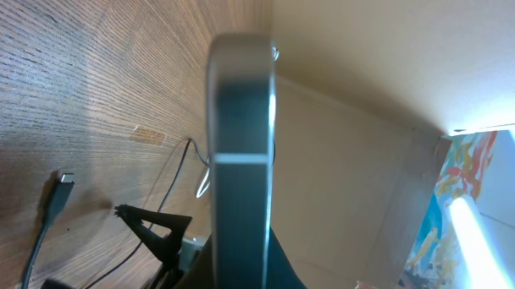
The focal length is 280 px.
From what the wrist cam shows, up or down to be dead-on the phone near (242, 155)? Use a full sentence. In the camera picture, the vertical way to aim at the phone near (242, 155) is up.
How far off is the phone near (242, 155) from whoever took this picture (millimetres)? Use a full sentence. The phone near (242, 155) sits 53mm from the camera.
